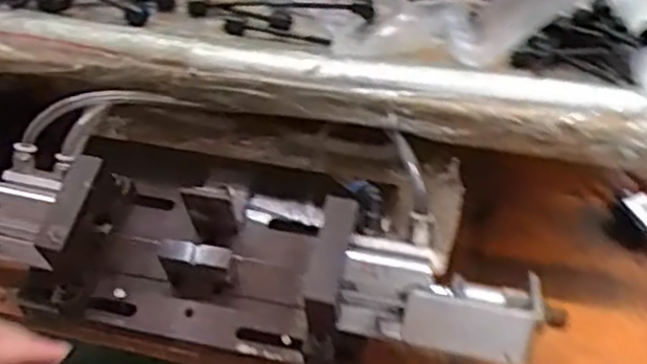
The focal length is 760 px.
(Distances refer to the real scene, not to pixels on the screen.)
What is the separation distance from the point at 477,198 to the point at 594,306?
0.135 meters

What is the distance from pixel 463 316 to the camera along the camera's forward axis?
46.1 cm

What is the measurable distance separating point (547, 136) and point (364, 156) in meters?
0.166

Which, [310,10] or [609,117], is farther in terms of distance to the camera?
[310,10]

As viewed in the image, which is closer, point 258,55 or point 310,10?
point 258,55

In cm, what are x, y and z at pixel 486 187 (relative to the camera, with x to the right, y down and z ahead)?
(13.6, 0.5, 64.0)

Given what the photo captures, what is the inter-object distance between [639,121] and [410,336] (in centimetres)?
20.0

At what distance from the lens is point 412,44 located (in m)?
0.517

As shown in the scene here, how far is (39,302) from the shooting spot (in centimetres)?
52.8

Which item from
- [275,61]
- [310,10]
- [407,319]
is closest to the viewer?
[407,319]

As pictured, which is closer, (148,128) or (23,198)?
(23,198)

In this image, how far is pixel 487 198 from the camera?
64.7cm

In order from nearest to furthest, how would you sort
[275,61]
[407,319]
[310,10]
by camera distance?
[407,319], [275,61], [310,10]

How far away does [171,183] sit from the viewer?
57.9 centimetres

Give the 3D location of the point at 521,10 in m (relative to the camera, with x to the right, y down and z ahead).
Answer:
(0.127, -0.110, 0.495)

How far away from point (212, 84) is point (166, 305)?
0.157m

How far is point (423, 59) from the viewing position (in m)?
0.525

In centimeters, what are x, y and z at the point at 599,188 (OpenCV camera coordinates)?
(23.2, 0.6, 64.9)

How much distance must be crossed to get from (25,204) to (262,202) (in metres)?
0.166

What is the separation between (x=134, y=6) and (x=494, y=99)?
277 millimetres

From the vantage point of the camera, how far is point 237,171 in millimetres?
580

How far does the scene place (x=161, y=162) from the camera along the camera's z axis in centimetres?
59.4

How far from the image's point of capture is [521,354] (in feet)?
1.515
